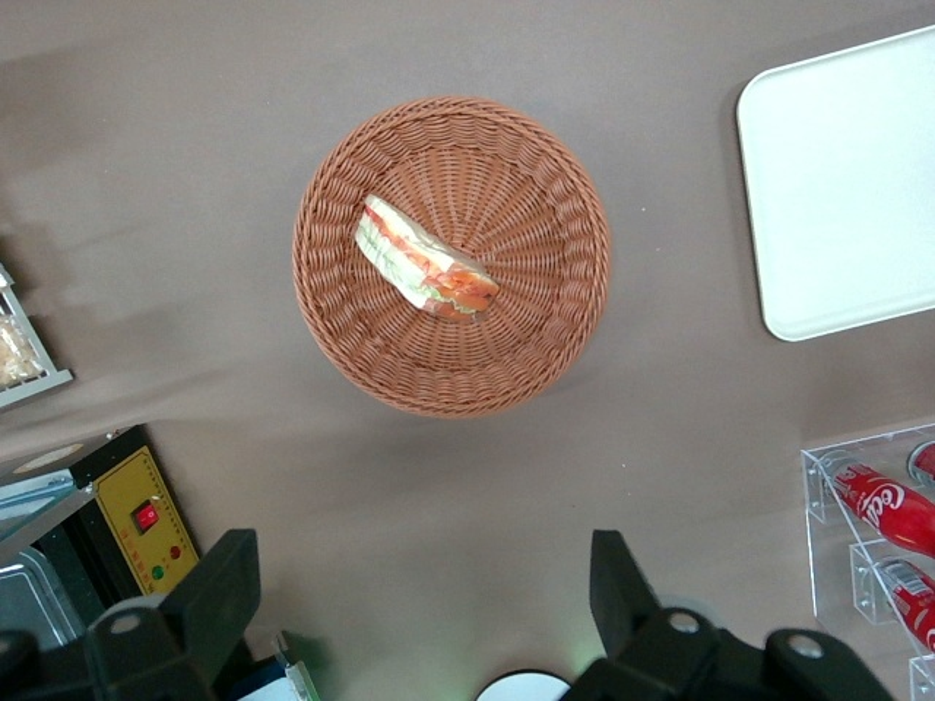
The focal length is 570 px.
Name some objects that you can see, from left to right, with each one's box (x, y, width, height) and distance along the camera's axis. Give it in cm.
gray wire rack: [0, 264, 73, 146], 58.5 cm
clear plastic food package: [0, 315, 44, 73], 58.2 cm
white round object: [13, 444, 70, 31], 57.5 cm
round wicker basket: [294, 96, 315, 322], 54.3 cm
wrapped sandwich: [355, 194, 145, 127], 46.0 cm
white rectangular tray: [738, 26, 197, 314], 54.5 cm
red soda bottle: [824, 454, 111, 104], 51.1 cm

